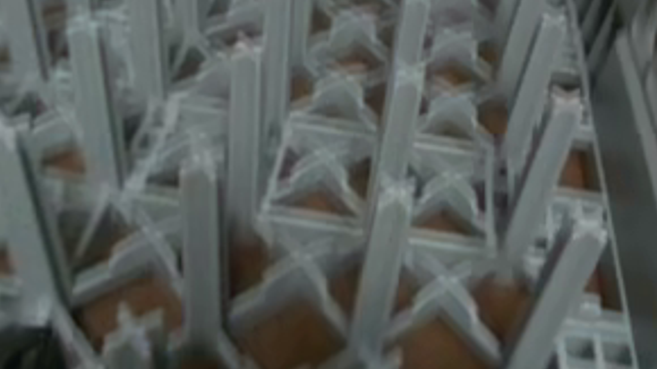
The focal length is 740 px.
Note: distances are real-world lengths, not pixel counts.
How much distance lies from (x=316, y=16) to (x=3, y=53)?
0.156 m

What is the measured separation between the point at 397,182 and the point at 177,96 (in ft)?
0.407

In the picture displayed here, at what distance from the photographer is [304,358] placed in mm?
267

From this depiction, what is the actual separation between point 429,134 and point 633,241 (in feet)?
0.340

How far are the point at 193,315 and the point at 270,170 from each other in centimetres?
8.3

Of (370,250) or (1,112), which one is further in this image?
(1,112)

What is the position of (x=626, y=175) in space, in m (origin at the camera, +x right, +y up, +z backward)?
(0.126, 0.004, -0.301)

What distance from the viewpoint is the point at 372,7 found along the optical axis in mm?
415

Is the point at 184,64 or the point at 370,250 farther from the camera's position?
the point at 184,64

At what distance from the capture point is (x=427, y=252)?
0.968 feet

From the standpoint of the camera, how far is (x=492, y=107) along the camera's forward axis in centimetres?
36.0

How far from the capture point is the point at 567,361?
0.259 meters

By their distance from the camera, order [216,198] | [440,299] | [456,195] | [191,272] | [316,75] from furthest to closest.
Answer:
[316,75] → [456,195] → [440,299] → [191,272] → [216,198]

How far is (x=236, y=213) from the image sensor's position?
11.58 inches

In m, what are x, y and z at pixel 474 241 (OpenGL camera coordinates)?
(0.060, -0.023, -0.300)

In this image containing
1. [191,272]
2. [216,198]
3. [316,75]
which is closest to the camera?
[216,198]

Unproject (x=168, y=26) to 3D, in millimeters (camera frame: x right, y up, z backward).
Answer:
(-79, 80, -372)

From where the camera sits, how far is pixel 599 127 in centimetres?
34.3

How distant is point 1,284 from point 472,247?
0.172 metres

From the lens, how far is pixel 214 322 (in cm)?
25.5

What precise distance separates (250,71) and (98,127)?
6.6 centimetres

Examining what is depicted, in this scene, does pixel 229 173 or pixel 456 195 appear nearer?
pixel 229 173

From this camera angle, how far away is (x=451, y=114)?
1.122 feet
